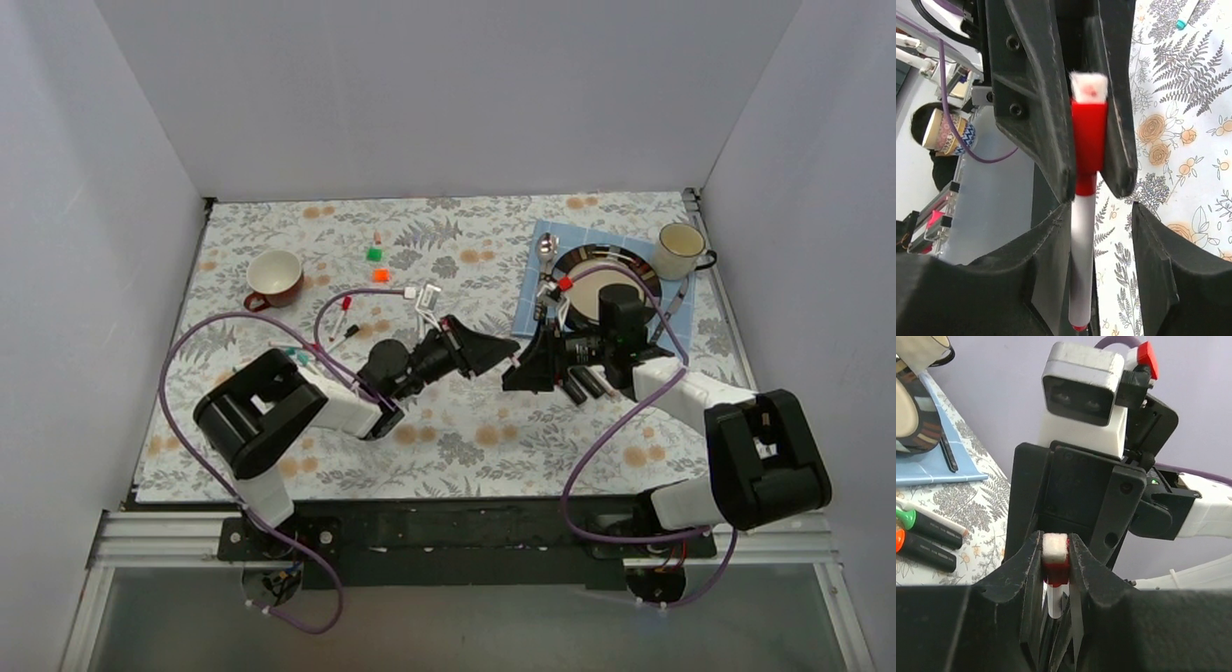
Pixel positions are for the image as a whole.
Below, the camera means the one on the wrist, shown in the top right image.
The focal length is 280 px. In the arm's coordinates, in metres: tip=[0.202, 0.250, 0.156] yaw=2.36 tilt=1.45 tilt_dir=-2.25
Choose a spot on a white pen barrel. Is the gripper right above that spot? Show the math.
White pen barrel: pixel (1081, 262)
Where the gripper would land: (1213, 258)
Gap right in the image ~ 0.010 m (measured in the arm's xy plane; from this camera angle, the point appears left of the landing spot)
Gap up in the image ~ -0.034 m
Image right, in the arm's axes = (cos(yaw), sin(yaw)) = (cos(2.36), sin(2.36)) = (-0.710, 0.704)
Image up, in the arm's axes = (-sin(yaw), cos(yaw)) = (-0.704, -0.710)
Move = gap right * image right + gap up * image up = 0.010 * (-0.710, 0.704) + (-0.034) * (-0.704, -0.710) = (0.017, 0.031) m
Goal = tip + move = (0.202, 0.250) + (0.017, 0.031) = (0.219, 0.281) m
Length of the move = sqrt(0.017**2 + 0.031**2) = 0.035 m
Lined up (within 0.02 m)? 0.035 >= 0.02, so no
